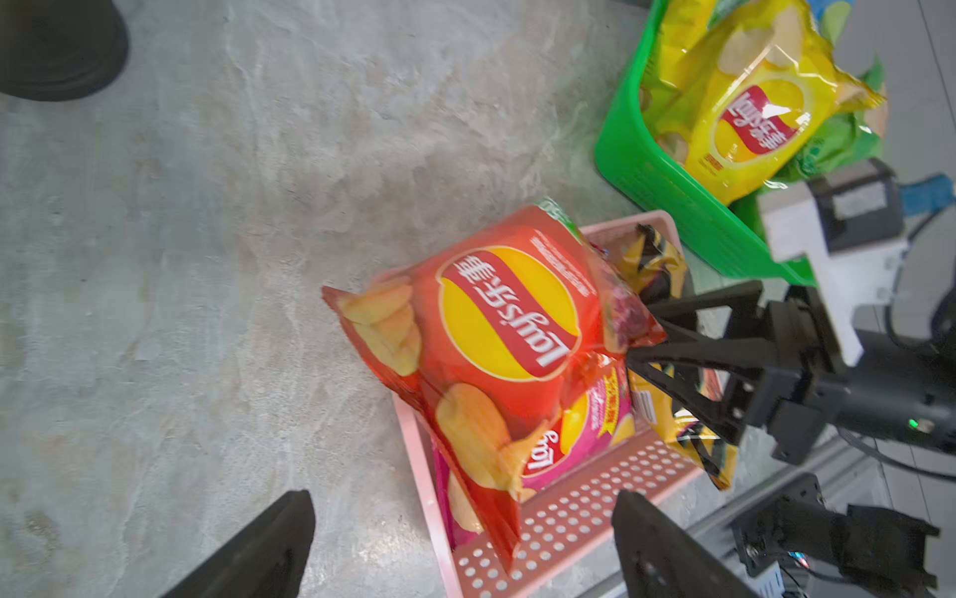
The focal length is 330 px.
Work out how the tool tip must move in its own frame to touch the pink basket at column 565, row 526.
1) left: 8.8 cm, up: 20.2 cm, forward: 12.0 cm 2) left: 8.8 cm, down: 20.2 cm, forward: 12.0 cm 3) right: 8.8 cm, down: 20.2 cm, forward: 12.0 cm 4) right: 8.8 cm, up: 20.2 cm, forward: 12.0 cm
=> 3
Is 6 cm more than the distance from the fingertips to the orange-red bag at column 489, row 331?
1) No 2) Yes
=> 1
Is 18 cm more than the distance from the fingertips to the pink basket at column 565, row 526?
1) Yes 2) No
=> 2
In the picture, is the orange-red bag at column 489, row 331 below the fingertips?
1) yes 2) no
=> 2
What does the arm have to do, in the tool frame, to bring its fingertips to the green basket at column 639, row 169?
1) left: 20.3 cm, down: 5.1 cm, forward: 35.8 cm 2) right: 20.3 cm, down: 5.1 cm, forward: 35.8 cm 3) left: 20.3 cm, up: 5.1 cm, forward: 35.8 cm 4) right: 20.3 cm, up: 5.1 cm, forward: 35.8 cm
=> 4
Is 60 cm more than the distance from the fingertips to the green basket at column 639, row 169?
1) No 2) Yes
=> 2
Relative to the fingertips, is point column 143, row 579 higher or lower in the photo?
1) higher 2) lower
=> 2
